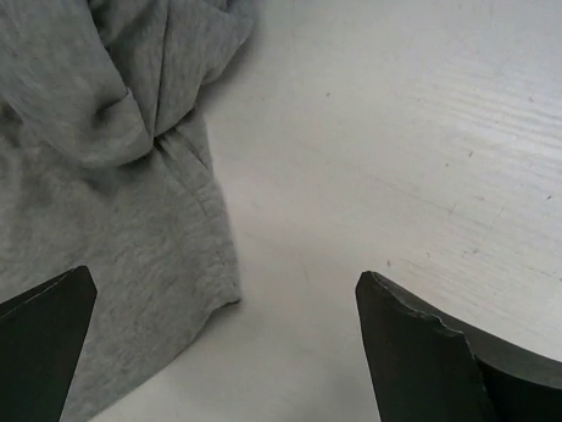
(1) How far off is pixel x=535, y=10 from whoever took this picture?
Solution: 22.0 cm
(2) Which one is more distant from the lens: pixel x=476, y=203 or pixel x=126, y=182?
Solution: Pixel x=126, y=182
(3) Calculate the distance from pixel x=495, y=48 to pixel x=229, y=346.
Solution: 17.8 cm
